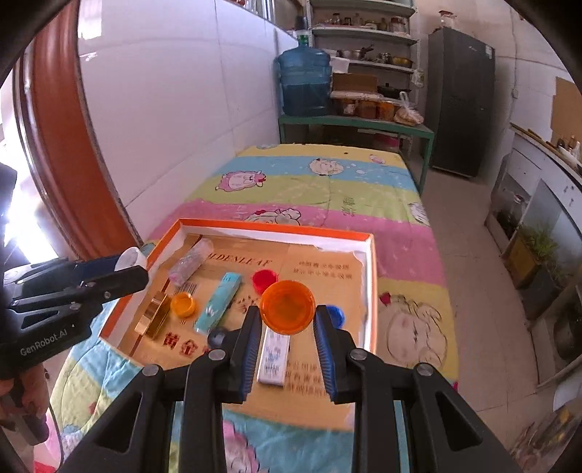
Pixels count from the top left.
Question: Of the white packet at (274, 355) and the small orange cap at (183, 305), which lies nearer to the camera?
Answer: The white packet

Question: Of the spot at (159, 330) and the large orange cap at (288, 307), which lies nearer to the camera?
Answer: The large orange cap at (288, 307)

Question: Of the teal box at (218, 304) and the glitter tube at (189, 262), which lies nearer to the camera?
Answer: The teal box

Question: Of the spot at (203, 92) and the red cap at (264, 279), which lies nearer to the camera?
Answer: The red cap at (264, 279)

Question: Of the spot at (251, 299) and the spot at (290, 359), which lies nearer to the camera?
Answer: The spot at (290, 359)

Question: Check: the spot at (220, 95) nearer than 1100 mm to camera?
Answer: Yes

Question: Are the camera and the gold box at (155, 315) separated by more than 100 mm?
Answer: Yes

